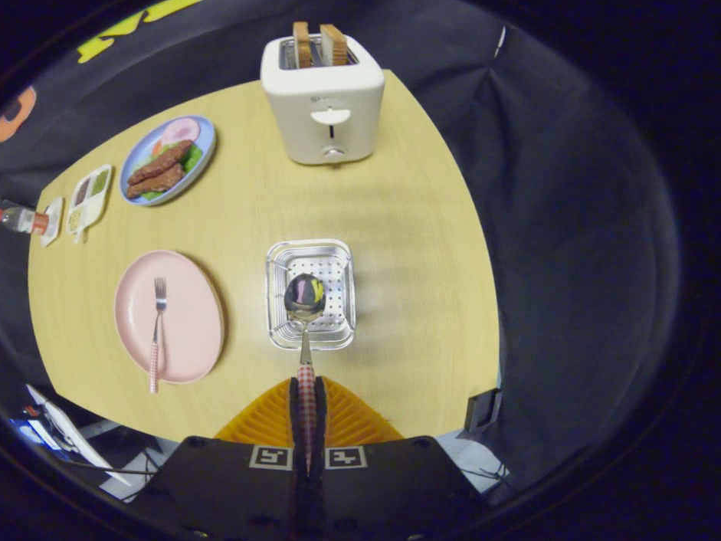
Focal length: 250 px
> need distance the white toaster seen at x=322, y=100 to point x=110, y=277
[A] 44.6 centimeters
[B] 65.9 centimeters
[C] 143.8 centimeters
[D] 97.4 centimeters
[A]
> Tell me how far into the scene the white toaster seen at x=322, y=100 sits, measured from the camera.
[A] 17.6 centimeters
[B] 30.2 centimeters
[A]
> What's the distance to the light wood-grain table seen at x=417, y=222 from the camera position?
[A] 32.2 centimeters
[B] 21.9 centimeters
[A]
> How far does the camera sit from point x=168, y=378?
[A] 22.7 centimeters
[B] 47.7 centimeters
[C] 10.9 centimeters
[A]
> How far apart, point to point, are the light wood-grain table seen at x=417, y=222 and point x=439, y=336?
[A] 17.2 centimeters
[B] 10.1 centimeters
[A]
> How far from the camera would you say point x=398, y=122 is?
[A] 24.5 centimeters
[B] 34.5 centimeters
[B]
> Where along the depth axis is point x=439, y=336, counting from the camera?
[A] 21.1 centimeters
[B] 29.7 centimeters
[B]
